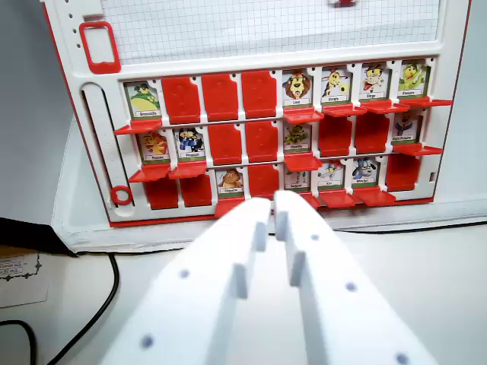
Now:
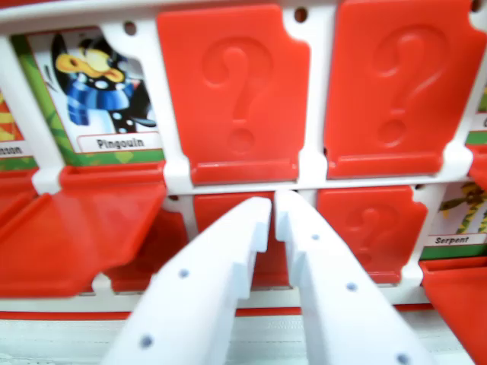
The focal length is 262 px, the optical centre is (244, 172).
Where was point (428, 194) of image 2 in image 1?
[278, 167]
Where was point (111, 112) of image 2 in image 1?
[191, 146]
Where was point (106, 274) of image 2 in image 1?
[182, 198]
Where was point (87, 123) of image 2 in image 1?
[184, 149]
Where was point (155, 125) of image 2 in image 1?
[203, 149]
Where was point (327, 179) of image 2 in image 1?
[249, 162]
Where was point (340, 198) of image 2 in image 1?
[253, 168]
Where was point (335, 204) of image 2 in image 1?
[253, 170]
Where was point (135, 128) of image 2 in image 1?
[197, 150]
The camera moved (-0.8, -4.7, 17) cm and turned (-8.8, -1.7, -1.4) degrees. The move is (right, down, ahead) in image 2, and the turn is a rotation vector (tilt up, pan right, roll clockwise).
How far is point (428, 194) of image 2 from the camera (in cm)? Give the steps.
In image 1: (278, 167)
Lens distortion: small
Without the rotation = (278, 167) rotated by (8.8, 1.7, 1.4) degrees = (287, 127)
Disparity in x = 287 − 428 = -141 px
Pixels from centre = 287 − 244 = 43 px
Depth = (focal length × move right − pixels from centre × move ahead) / disparity = (262 × (-0.8) − 43 × 17) / (-141) = (-209.6 − 731) / (-141) = -940.6 / (-141) = 6.7 cm
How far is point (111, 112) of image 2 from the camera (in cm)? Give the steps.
In image 1: (191, 146)
Lens distortion: small
Without the rotation = (191, 146) rotated by (8.8, 1.7, 1.4) degrees = (199, 103)
Disparity in x = 199 − 111 = 88 px
Pixels from centre = 199 − 244 = -45 px
Depth = (focal length × move right − pixels from centre × move ahead) / disparity = (262 × (-0.8) − (-45) × 17) / 88 = (-209.6 − (-765)) / 88 = 555.4 / 88 = 6.3 cm
